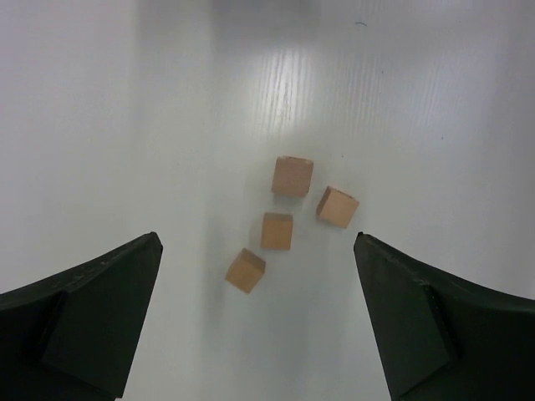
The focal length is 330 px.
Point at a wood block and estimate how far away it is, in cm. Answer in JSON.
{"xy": [337, 208], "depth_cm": 31.1}
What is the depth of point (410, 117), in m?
0.320
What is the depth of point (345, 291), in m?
0.358
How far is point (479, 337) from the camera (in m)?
0.062
